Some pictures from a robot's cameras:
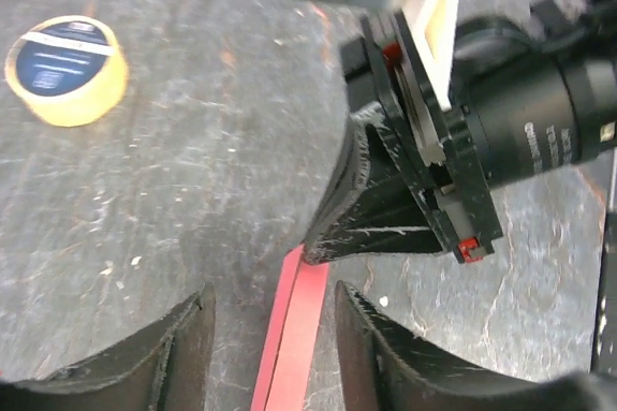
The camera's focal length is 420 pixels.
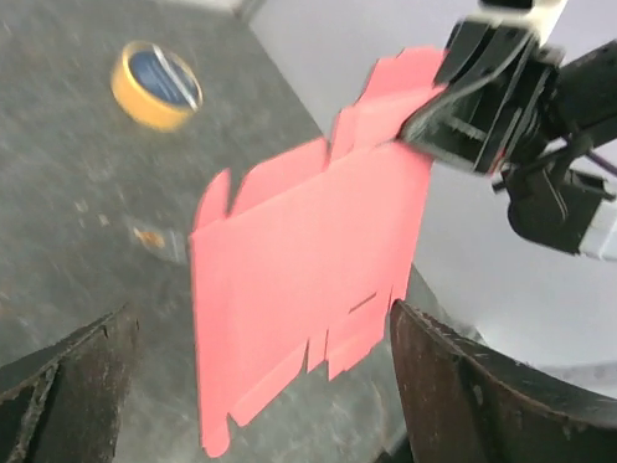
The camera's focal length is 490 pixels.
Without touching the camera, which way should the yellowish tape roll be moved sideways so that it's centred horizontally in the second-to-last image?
Right

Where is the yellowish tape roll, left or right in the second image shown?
Left

